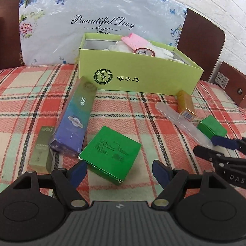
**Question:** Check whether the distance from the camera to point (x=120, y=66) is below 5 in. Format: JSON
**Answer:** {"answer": false}

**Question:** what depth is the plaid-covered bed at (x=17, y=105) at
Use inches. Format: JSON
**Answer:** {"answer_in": 8.3}

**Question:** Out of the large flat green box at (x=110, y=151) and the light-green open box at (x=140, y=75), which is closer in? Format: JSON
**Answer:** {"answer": "large flat green box"}

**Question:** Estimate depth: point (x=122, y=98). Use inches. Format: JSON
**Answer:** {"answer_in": 11.1}

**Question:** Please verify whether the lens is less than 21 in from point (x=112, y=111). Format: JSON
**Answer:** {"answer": true}

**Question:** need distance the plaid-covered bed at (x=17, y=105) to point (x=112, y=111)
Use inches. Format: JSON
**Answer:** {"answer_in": 7.3}

